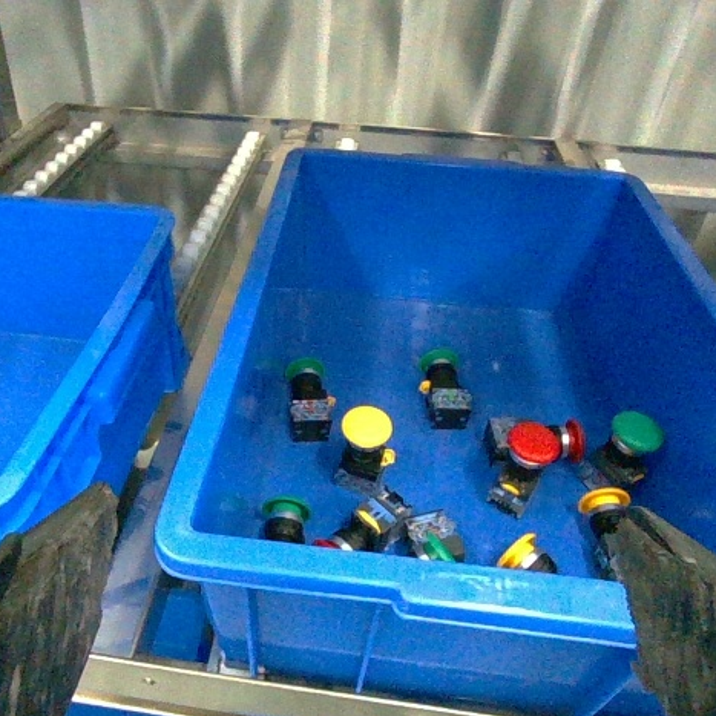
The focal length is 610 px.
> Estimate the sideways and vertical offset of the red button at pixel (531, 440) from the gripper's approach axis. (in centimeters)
Right 17.8 centimeters and down 22.8 centimeters
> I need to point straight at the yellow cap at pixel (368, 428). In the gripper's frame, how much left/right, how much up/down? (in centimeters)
Right 4.4 centimeters and down 22.1 centimeters
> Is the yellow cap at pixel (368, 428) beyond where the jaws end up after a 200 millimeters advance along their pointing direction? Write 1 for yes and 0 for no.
1
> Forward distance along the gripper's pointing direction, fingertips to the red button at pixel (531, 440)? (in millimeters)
~332 millimeters
